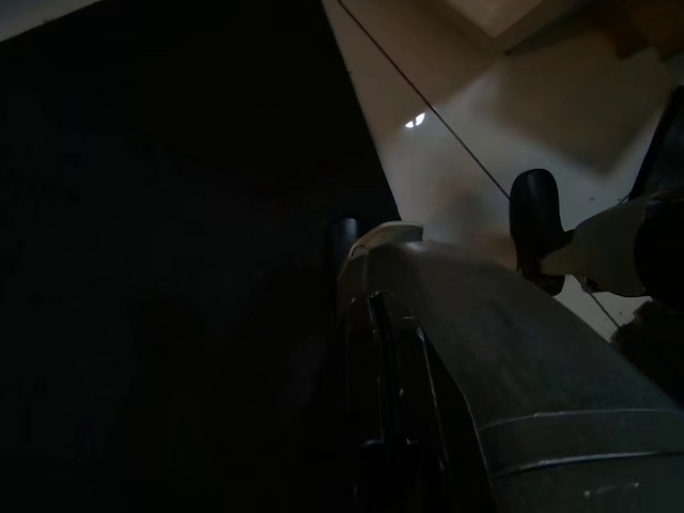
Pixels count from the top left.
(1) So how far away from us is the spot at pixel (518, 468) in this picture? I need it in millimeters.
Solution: Around 89 mm.
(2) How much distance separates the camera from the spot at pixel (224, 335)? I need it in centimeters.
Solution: I'd estimate 60.7 cm.
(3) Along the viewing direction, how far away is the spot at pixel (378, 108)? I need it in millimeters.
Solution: The depth is 611 mm.
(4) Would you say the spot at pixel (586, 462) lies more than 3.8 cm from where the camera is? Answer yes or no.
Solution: yes
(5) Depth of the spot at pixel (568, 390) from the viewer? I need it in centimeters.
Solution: That's 10.1 cm.
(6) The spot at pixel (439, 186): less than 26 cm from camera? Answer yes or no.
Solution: no
